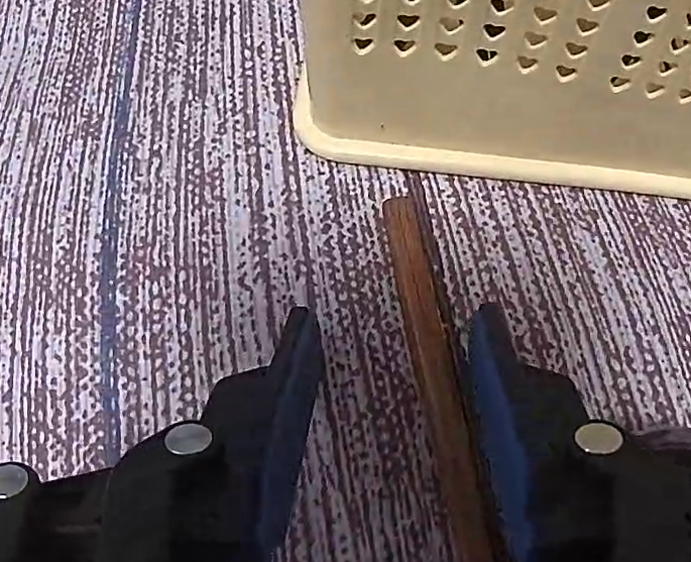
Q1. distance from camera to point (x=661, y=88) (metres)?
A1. Around 0.119 m.

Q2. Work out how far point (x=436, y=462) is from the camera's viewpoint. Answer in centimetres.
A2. Around 12.2 cm.

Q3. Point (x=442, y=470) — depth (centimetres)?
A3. Around 12.1 cm.

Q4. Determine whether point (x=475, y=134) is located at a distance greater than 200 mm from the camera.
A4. No.

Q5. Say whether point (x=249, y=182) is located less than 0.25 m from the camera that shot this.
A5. Yes.

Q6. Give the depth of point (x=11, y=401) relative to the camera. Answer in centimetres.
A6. Around 12.3 cm.

